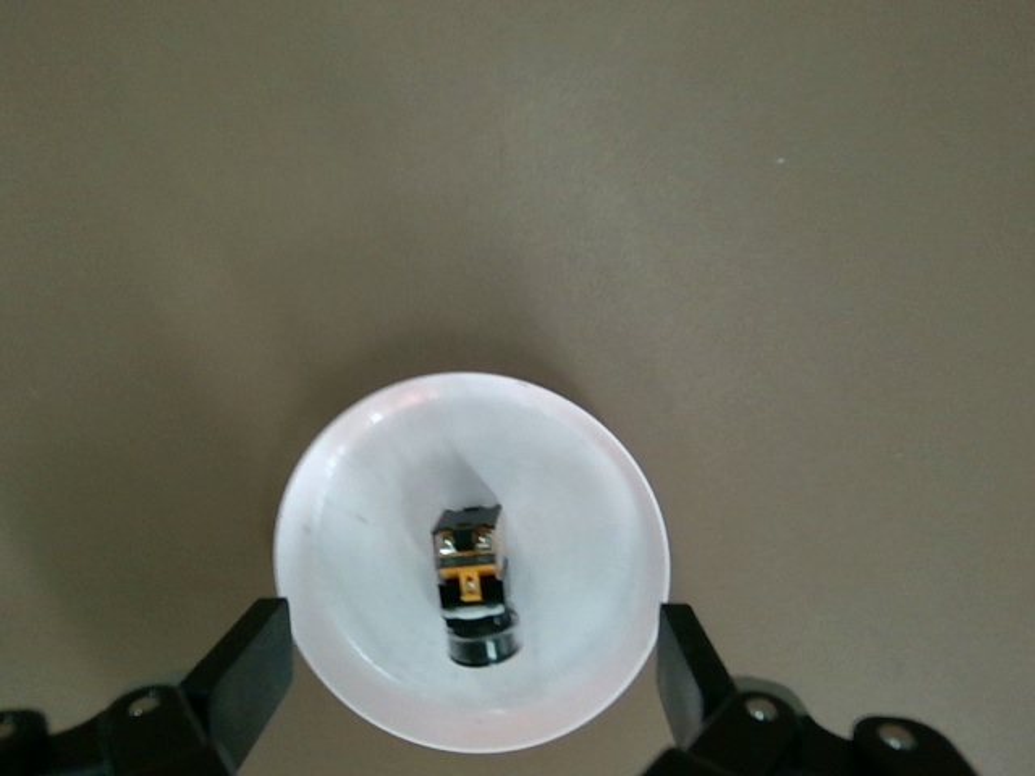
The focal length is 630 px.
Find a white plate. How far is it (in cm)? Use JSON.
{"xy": [455, 440], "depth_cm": 29.5}
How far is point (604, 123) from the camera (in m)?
0.280
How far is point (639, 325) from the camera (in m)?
0.290
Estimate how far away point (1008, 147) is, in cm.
27.1
